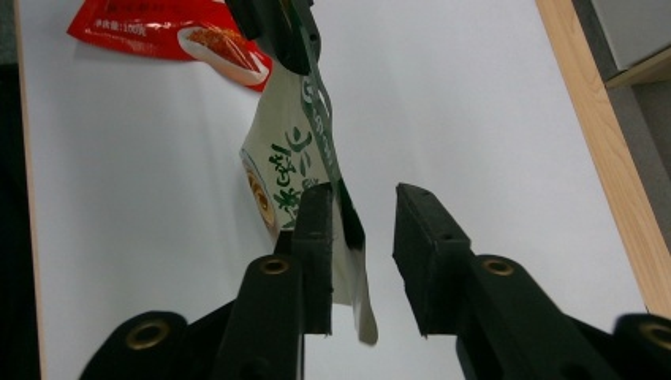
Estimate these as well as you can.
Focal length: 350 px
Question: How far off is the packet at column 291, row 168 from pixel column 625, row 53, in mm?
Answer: 1536 mm

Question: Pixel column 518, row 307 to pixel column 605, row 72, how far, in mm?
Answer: 1620 mm

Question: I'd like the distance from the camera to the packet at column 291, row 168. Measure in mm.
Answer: 164 mm

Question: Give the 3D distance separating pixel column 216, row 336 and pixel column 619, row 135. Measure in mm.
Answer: 510 mm

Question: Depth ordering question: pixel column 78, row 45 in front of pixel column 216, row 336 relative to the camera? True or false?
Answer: False

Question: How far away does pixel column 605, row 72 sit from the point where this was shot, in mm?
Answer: 1269 mm

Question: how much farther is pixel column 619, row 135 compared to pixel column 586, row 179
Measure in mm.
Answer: 55 mm

